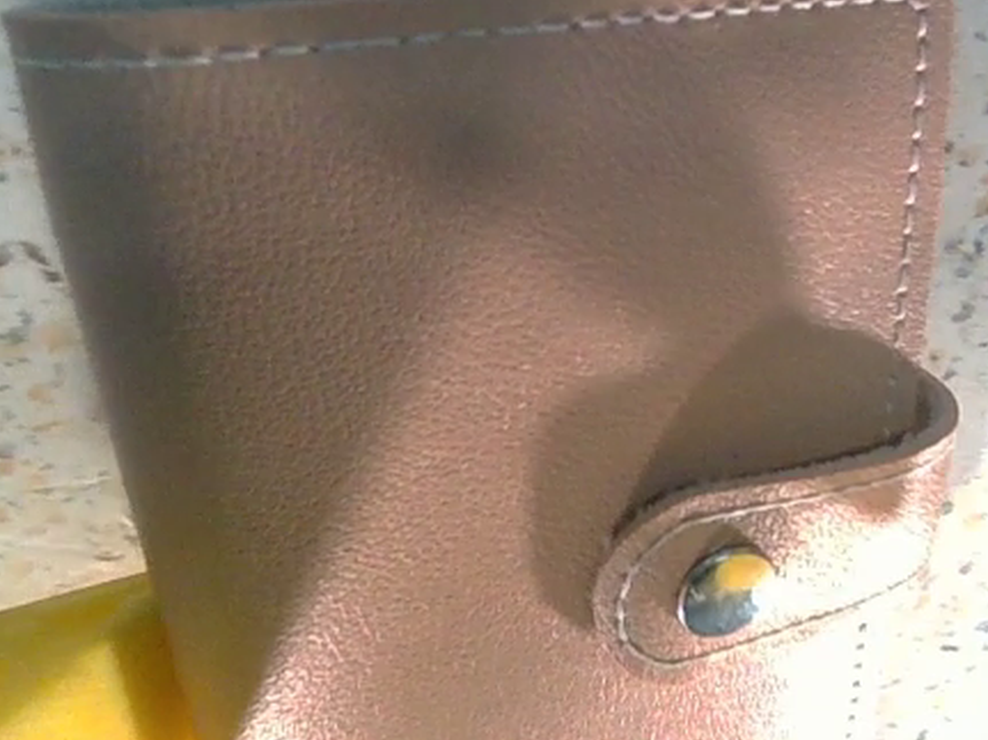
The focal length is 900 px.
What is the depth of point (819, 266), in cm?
7.7
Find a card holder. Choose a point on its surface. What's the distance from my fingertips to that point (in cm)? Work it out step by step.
Where the fingertips would meet: at (626, 619), depth ≈ 9.3 cm
Card holder: at (477, 317), depth ≈ 6.8 cm
Ahead = object depth − fingertip depth = 6.8 − 9.3 = -2.5 cm
Right of the fingertips ≈ -1.2 cm
Down from the fingertips ≈ -3.2 cm
Straight-line distance = √(ahead² + right² + down²) = √((-2.5)² + (-1.2)² + (-3.2)²) = 4.2 cm
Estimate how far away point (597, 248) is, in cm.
6.9
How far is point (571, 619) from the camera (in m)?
0.079
